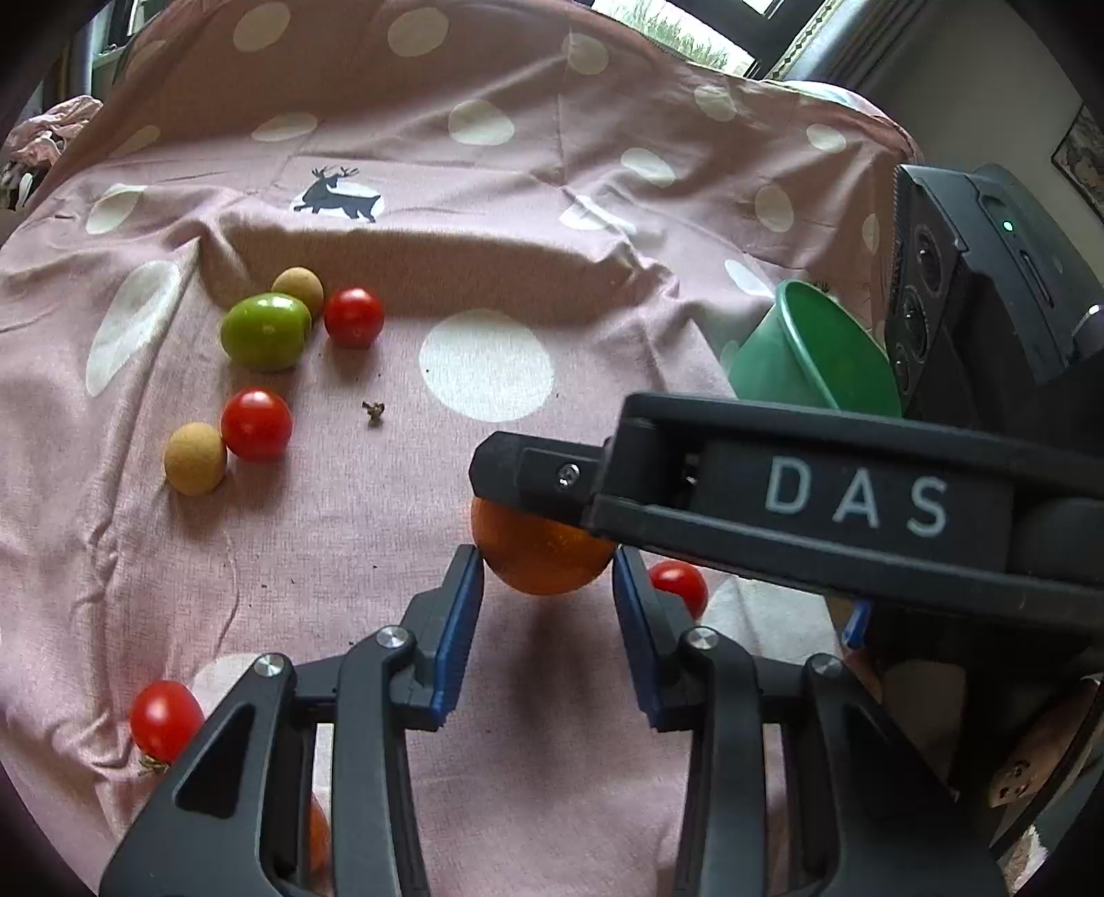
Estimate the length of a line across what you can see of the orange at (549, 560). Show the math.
Actual size: about 3.6 cm
Edge pixels: (472, 536), (598, 575)
Size in pixels = sqrt((598 - 472)^2 + (575 - 536)^2) = 132 px
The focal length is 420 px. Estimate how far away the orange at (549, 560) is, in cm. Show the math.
Depth = focal length * actual size / size in pixels = 420 * 3.6 / 132 = 11.5 cm
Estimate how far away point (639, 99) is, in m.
0.381
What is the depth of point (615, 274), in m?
0.236
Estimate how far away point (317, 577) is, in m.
0.123
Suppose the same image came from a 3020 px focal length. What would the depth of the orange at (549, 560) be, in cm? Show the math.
Depth = focal length * actual size / size in pixels = 3020 * 3.6 / 132 = 82.4 cm
